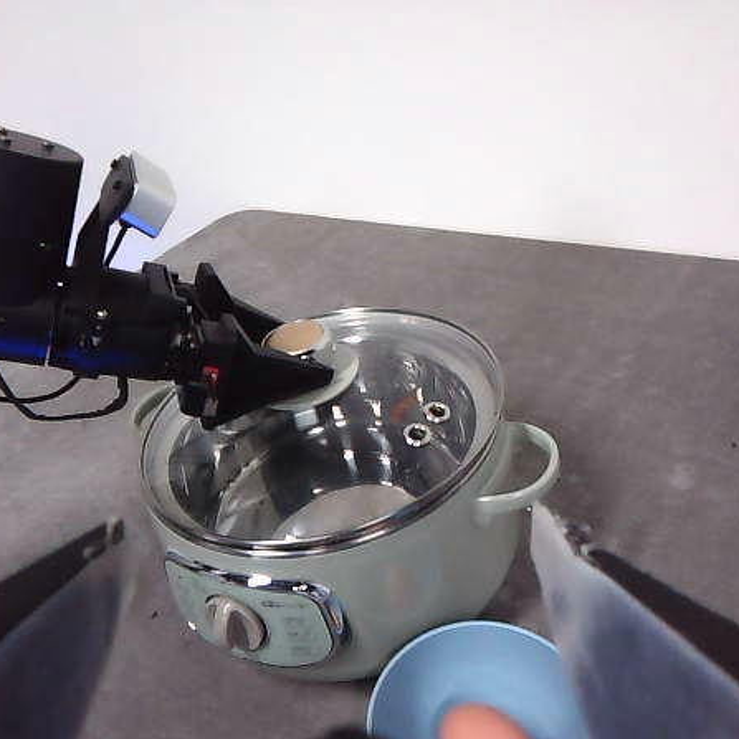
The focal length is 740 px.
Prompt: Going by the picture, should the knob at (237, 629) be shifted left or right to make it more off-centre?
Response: left

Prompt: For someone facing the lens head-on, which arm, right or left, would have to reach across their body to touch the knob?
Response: left

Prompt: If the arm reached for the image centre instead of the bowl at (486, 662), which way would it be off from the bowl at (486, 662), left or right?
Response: left

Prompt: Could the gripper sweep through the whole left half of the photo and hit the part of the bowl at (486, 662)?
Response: no

